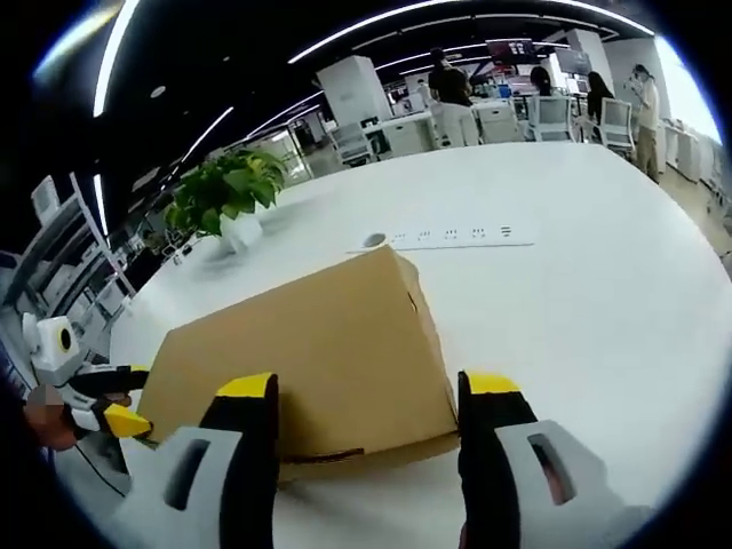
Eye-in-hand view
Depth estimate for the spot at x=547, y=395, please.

I'd estimate 5.2 inches.

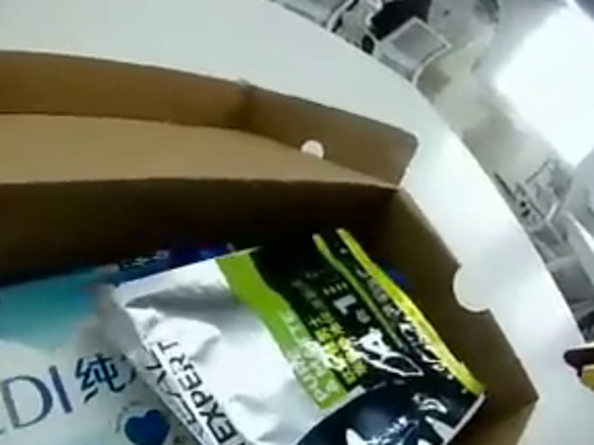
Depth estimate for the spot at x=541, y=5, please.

I'd estimate 162.1 inches.

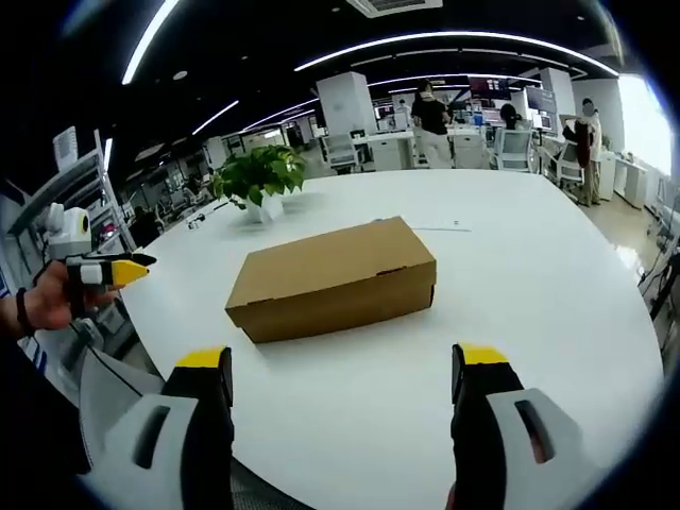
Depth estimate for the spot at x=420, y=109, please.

I'd estimate 84.4 inches.

